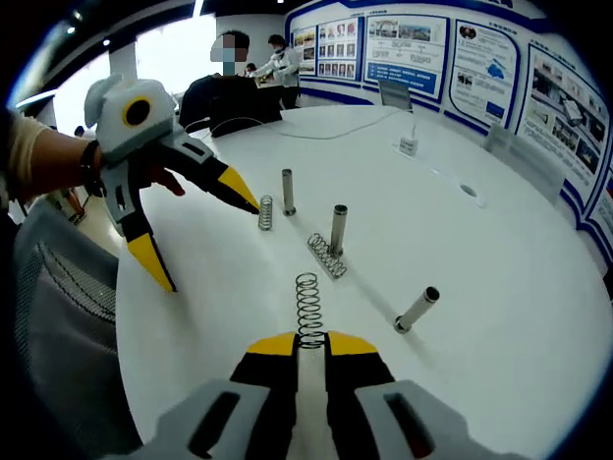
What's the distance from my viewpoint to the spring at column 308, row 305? 17.1 centimetres
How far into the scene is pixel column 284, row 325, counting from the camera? 15.8 centimetres
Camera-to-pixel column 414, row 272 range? 19.2 centimetres
